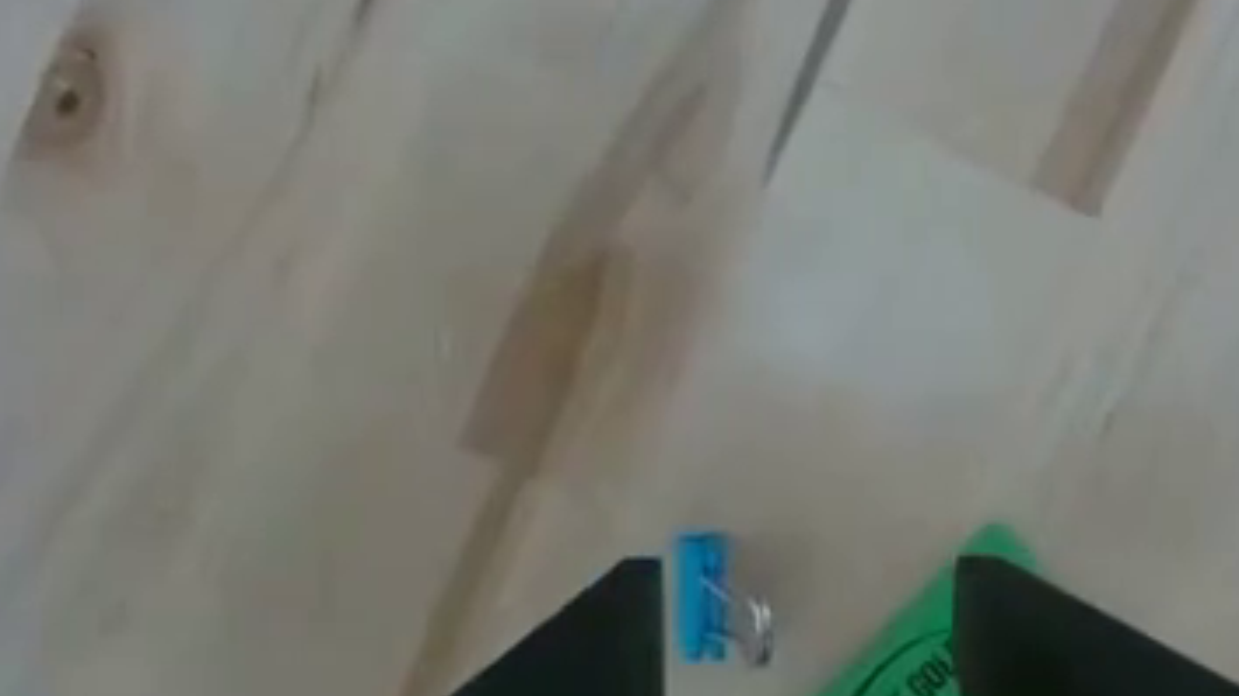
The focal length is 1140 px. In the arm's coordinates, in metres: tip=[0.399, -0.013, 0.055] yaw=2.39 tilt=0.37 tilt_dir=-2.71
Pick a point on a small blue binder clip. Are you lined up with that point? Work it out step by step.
Small blue binder clip: pixel (719, 613)
Where the gripper would land: (744, 546)
Offset right in the picture ≈ -0.003 m
Offset up in the picture ≈ -0.008 m
Picture right, in the arm's axes = (cos(yaw), sin(yaw)) = (cos(2.39), sin(2.39)) = (-0.731, 0.683)
Picture up, in the arm's axes = (-sin(yaw), cos(yaw)) = (-0.683, -0.731)
Move = offset right * picture right + offset up * picture up = -0.003 * (-0.731, 0.683) + (-0.008) * (-0.683, -0.731) = (0.008, 0.004) m
New position = tip + move = (0.399, -0.013) + (0.008, 0.004) = (0.407, -0.009) m
Distance to move = sqrt(0.008^2 + 0.004^2) = 0.009 m
Lined up (within 0.02 m)? 0.009 < 0.02, so yes
